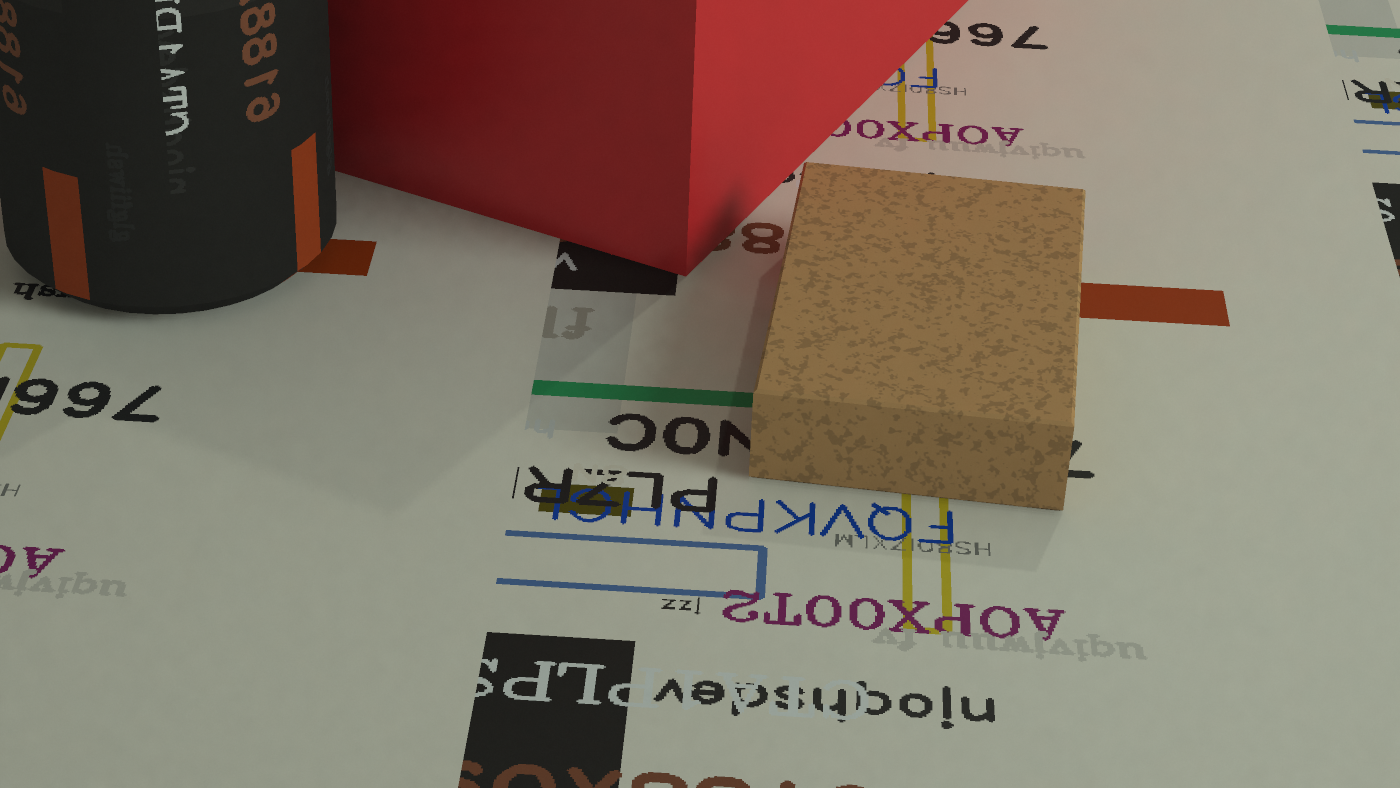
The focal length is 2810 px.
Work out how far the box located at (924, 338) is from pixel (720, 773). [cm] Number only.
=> 14.1
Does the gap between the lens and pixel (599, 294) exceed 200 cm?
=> no
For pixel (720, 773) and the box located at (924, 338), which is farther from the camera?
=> box located at (924, 338)
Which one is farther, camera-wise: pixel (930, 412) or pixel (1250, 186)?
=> pixel (1250, 186)
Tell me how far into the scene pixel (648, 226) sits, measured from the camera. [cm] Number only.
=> 74.4
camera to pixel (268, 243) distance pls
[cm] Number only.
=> 71.8
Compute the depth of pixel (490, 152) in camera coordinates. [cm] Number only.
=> 75.7
